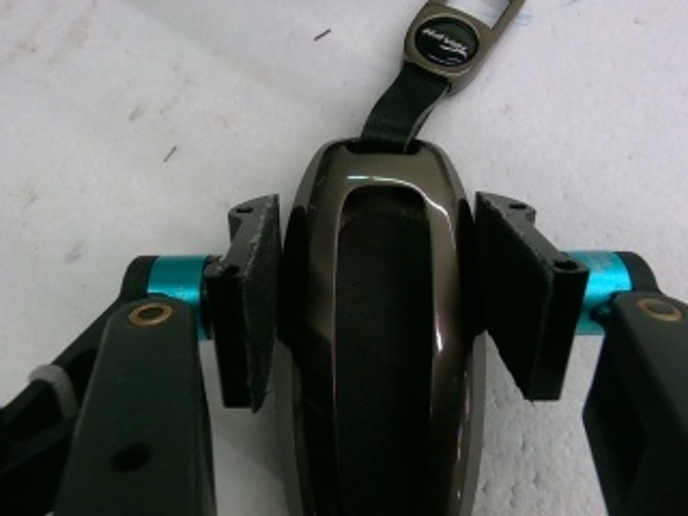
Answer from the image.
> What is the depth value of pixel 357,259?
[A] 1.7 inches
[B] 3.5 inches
B
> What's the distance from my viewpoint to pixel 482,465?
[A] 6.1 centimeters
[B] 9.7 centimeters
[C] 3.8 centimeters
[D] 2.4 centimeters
B
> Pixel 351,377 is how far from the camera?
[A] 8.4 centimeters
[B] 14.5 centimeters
A
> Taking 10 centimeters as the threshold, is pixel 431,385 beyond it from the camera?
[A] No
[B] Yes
A
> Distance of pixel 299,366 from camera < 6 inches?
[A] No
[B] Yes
B
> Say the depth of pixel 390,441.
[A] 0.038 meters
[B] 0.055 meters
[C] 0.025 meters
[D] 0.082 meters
D
